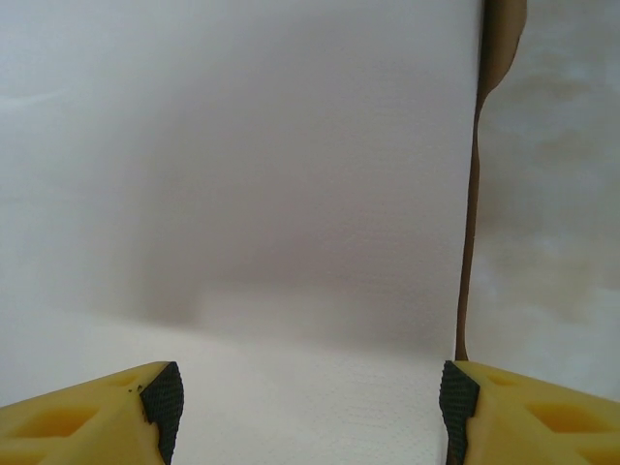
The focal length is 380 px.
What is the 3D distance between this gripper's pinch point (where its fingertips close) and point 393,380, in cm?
6.4

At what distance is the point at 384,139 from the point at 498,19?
5.8cm

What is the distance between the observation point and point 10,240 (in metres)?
0.17

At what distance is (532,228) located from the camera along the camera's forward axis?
136 millimetres

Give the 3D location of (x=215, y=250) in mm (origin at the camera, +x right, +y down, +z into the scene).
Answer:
(-38, 6, 152)

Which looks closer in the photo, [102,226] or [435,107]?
[435,107]

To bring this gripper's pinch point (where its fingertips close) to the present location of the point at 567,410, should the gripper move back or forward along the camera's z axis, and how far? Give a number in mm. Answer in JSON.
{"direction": "back", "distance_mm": 24}

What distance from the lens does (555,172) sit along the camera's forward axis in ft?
0.44

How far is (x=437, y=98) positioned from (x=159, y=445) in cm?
13.6

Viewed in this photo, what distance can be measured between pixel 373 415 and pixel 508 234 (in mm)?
85

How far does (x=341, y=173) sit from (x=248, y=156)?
0.04m

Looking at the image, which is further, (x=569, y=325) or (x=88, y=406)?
(x=569, y=325)

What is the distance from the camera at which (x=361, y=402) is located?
14.7 cm

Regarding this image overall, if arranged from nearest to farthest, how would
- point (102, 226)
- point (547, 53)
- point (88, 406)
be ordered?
point (88, 406)
point (547, 53)
point (102, 226)

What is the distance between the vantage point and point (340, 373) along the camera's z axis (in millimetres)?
148

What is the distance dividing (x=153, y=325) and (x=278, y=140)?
91 mm

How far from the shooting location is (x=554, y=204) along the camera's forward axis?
0.13 metres

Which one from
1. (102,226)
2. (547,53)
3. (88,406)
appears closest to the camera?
(88,406)

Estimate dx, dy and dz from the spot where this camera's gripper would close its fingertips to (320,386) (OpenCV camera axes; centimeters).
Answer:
(0.3, 2.3, 5.6)

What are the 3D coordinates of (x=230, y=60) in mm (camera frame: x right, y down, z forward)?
(-31, -68, 147)

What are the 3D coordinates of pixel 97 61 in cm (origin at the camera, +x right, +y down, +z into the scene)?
(-8.7, -7.2, 15.5)

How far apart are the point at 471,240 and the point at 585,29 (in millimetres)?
82

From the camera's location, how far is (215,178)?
0.494ft

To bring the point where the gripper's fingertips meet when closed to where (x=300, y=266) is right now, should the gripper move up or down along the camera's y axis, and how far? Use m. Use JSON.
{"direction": "up", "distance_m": 0.024}

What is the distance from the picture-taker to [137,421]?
7.2cm

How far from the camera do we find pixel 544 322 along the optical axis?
137mm
